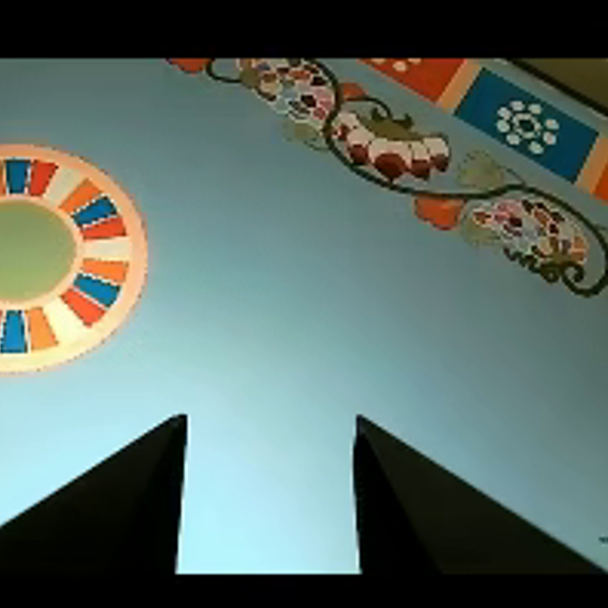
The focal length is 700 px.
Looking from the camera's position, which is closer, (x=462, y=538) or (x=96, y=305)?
(x=462, y=538)

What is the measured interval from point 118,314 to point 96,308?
0.057 feet

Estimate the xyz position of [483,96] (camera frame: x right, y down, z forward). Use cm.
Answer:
(18.7, -21.6, 77.5)

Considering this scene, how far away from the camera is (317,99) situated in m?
0.718

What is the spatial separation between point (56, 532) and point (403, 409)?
0.487 m

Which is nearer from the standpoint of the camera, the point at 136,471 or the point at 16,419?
the point at 136,471

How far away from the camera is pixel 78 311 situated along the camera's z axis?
53.9 cm

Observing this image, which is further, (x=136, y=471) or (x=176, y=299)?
(x=176, y=299)

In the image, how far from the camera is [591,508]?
57.1cm

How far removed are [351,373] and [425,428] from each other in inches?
2.89

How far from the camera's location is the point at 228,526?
0.489 metres

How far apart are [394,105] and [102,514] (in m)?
0.682

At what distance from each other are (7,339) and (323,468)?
25.8 cm

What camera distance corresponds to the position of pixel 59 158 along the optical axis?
0.606 m

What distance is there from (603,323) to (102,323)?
0.447 metres

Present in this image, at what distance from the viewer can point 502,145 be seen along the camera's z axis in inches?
29.37

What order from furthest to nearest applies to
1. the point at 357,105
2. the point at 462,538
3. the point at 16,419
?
the point at 357,105
the point at 16,419
the point at 462,538

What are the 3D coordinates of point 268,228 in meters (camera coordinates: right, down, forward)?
(-0.031, -0.066, 0.626)

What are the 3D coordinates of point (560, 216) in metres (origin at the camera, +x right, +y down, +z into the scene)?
(0.250, -0.085, 0.720)

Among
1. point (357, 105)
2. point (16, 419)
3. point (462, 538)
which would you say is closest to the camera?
point (462, 538)

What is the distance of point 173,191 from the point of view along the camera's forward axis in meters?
0.620

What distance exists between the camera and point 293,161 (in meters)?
0.673

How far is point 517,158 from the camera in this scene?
0.743 m
